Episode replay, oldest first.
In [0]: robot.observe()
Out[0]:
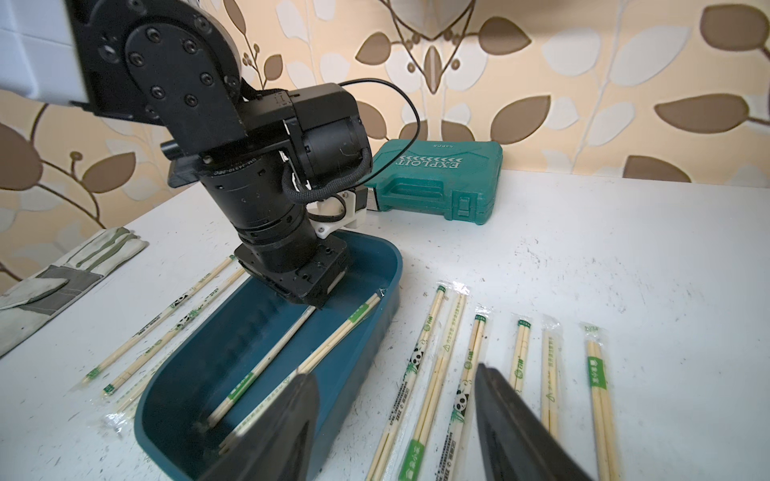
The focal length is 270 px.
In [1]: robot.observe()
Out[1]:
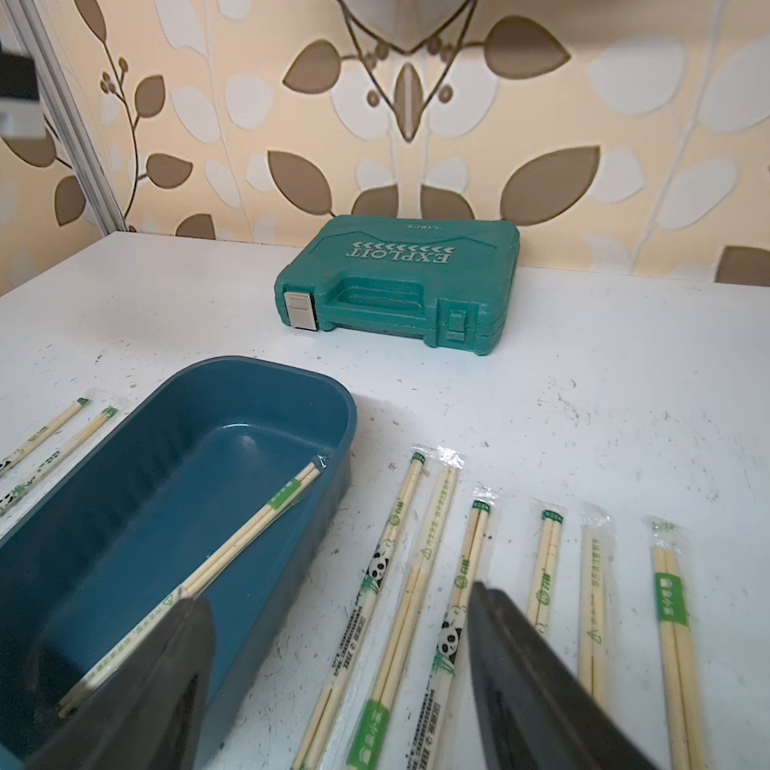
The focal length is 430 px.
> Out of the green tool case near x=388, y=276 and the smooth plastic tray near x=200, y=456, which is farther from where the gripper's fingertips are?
the green tool case
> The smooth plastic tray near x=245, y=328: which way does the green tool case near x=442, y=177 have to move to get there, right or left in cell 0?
left
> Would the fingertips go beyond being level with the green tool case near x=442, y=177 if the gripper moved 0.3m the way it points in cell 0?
no
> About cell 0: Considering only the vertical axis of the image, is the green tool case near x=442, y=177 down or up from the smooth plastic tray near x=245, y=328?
up
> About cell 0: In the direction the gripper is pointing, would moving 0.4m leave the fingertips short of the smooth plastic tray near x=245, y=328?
no
